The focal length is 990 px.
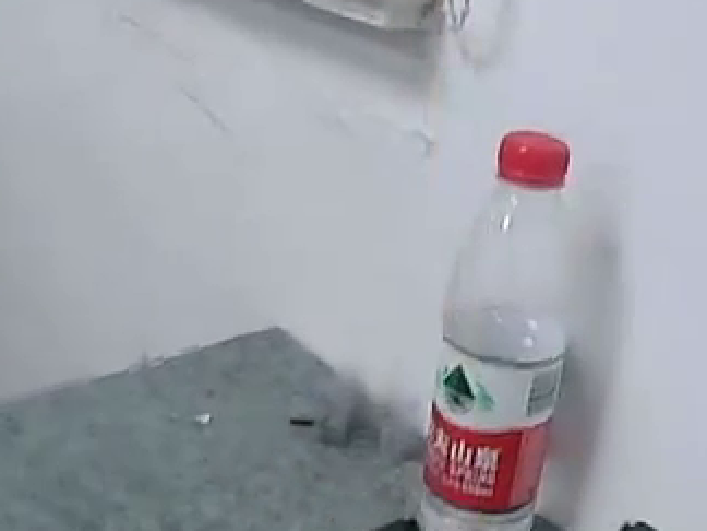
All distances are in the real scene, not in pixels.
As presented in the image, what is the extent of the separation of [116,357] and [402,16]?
20.12 inches

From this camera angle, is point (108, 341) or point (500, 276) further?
point (108, 341)

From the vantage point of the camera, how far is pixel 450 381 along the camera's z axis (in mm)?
474

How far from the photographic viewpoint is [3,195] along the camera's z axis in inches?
41.72

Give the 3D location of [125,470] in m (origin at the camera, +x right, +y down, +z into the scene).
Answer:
(-0.124, 0.113, 0.557)

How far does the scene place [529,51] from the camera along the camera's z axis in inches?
19.39

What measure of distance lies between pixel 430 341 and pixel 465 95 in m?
0.146

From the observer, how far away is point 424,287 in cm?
58.3

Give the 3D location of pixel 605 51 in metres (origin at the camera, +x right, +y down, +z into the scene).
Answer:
(0.116, -0.099, 0.456)

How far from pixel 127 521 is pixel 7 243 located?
63.0 cm

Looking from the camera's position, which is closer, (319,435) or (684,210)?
(684,210)

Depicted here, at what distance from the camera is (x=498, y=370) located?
0.459m

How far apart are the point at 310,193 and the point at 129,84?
232mm

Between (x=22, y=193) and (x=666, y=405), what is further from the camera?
(x=22, y=193)

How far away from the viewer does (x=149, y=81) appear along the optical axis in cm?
78.4

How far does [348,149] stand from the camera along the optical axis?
61.5cm

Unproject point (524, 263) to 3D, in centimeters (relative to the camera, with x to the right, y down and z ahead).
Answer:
(7.9, -0.1, 45.3)

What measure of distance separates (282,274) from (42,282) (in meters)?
0.421

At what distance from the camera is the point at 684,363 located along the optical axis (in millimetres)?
450

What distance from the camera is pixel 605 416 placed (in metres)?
0.492

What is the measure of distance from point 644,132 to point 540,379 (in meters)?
0.125

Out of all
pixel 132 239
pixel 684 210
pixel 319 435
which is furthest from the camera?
pixel 132 239

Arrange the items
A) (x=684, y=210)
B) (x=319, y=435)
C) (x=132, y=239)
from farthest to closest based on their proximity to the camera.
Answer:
(x=132, y=239) → (x=319, y=435) → (x=684, y=210)
